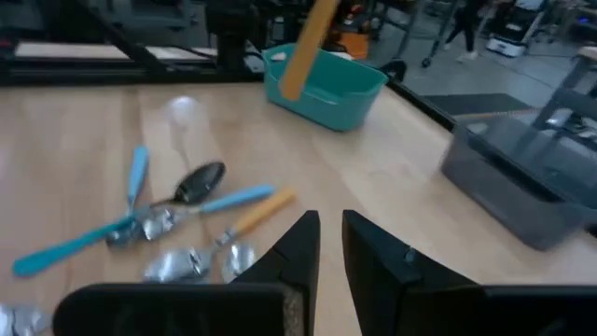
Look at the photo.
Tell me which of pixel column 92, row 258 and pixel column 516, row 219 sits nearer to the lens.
Pixel column 92, row 258
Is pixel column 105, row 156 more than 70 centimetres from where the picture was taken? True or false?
False
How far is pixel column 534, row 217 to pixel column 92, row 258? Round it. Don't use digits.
Forty-eight centimetres
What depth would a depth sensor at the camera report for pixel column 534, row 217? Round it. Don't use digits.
Thirty-six centimetres
